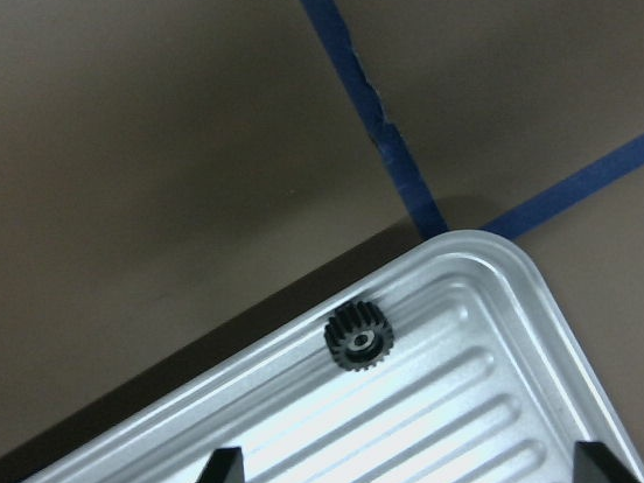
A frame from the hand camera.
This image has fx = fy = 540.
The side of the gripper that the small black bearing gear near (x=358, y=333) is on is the left.
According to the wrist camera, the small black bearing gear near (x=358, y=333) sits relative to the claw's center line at 3.3 cm up.
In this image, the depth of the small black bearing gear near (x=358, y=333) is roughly 17.4 cm.
